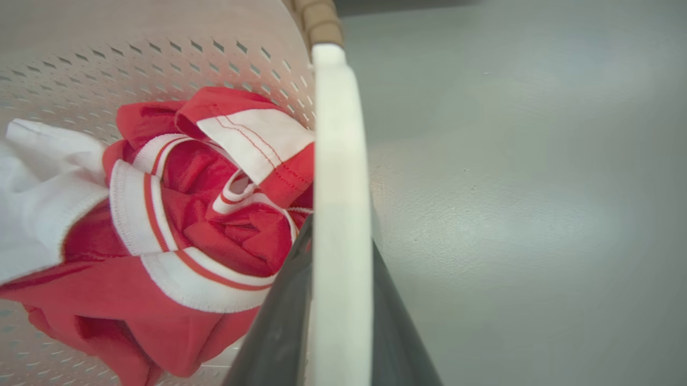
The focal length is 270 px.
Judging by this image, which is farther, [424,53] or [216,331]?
[424,53]

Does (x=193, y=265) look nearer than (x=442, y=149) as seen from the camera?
Yes

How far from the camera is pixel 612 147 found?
0.21m

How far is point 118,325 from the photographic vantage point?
0.16m

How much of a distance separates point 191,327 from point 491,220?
0.23 metres

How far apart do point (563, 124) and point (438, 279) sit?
16.8 centimetres

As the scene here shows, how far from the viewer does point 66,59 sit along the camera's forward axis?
16.7 centimetres

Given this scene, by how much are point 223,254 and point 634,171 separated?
0.32m

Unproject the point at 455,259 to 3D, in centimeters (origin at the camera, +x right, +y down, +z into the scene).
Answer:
(9.5, 3.8, 22.3)

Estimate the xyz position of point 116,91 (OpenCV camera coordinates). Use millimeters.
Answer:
(-170, -92, 193)

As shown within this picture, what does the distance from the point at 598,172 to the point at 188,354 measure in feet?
1.07

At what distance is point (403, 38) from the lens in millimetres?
246

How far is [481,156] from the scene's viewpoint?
8.97 inches

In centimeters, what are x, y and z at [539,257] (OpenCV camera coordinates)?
(15.9, 3.5, 21.3)

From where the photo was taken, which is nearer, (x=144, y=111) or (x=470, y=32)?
(x=144, y=111)

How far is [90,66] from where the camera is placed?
0.570 ft

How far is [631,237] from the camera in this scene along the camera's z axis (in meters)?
0.20

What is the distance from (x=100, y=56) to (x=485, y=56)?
0.974ft

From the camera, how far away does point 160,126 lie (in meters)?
0.18

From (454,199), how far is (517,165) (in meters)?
0.06

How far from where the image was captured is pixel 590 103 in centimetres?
21.5
